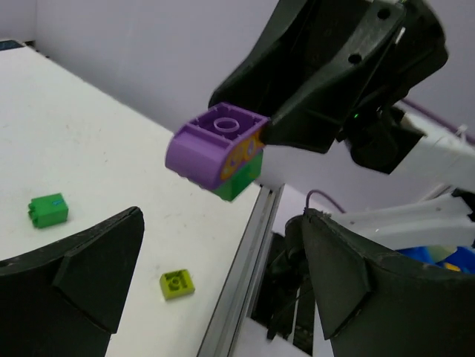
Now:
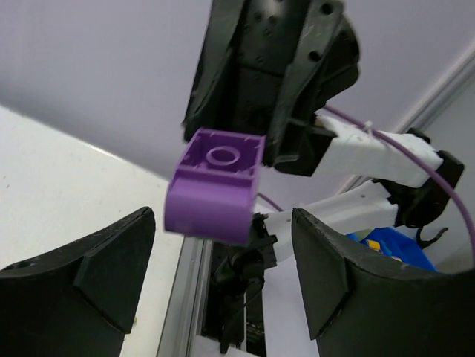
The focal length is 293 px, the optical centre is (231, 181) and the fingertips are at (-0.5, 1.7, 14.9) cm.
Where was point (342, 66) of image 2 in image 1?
[423, 52]
